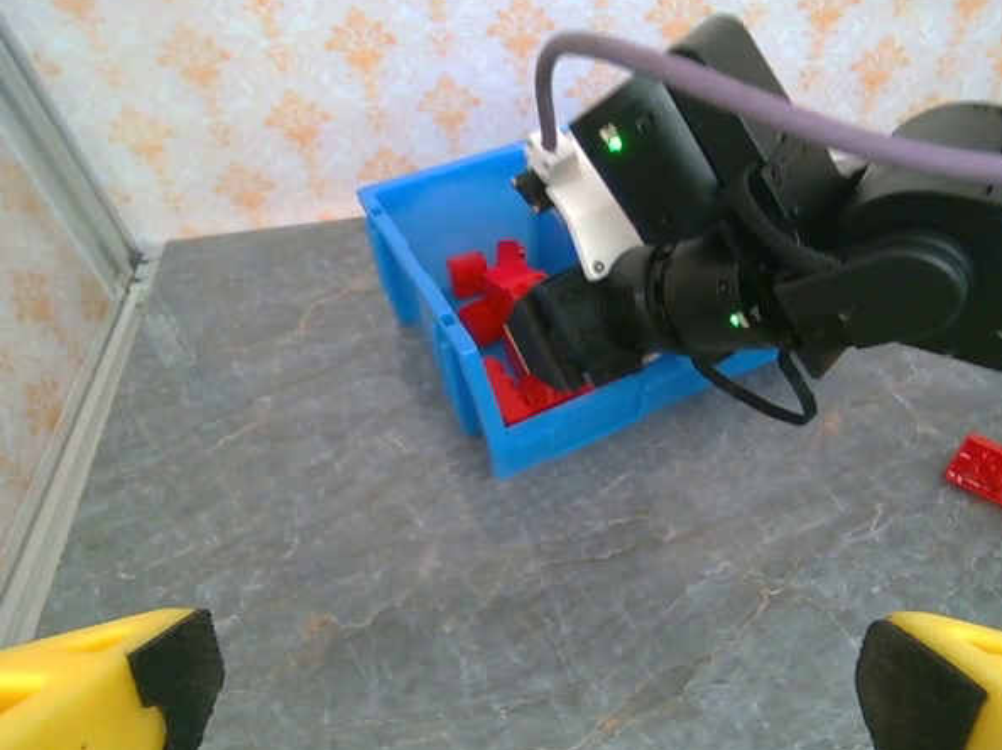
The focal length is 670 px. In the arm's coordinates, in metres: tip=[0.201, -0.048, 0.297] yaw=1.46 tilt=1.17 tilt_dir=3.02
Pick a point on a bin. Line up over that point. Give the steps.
Bin: pixel (558, 434)
Where the gripper would land: below the picture
Gap right in the picture: about 0.010 m
Gap up in the picture: about 0.234 m
Picture right, in the arm's axes = (cos(yaw), sin(yaw)) = (cos(1.46), sin(1.46)) = (0.111, 0.994)
Picture up, in the arm's axes = (-sin(yaw), cos(yaw)) = (-0.994, 0.111)
Move = gap right * picture right + gap up * picture up = 0.010 * (0.111, 0.994) + 0.234 * (-0.994, 0.111) = (-0.231, 0.036) m
Target = tip + move = (0.201, -0.048) + (-0.231, 0.036) = (-0.030, -0.012) m
Distance to move = sqrt((-0.231)^2 + 0.036^2) = 0.234 m
Lined up already (within 0.02 m)? 0.234 >= 0.02, so no
